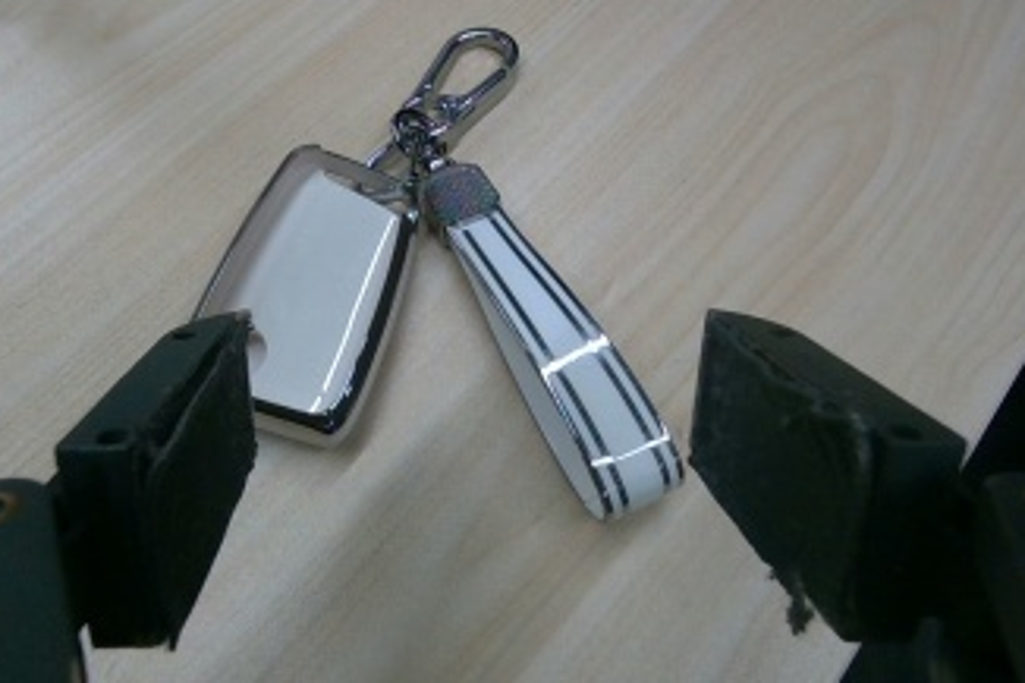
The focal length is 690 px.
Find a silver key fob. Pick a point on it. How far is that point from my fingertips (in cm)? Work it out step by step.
Where the fingertips would meet: pixel (479, 351), depth ≈ 11.4 cm
Silver key fob: pixel (312, 272), depth ≈ 15.5 cm
Forward = object depth − fingertip depth = 15.5 − 11.4 = 4.1 cm
Right of the fingertips ≈ -3.4 cm
Down from the fingertips ≈ -1.5 cm
Straight-line distance = √(forward² + right² + down²) = √(4.1² + (-3.4)² + (-1.5)²) = 5.5 cm
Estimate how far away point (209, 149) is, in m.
0.19
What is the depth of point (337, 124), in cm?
18.9
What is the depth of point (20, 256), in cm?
17.4
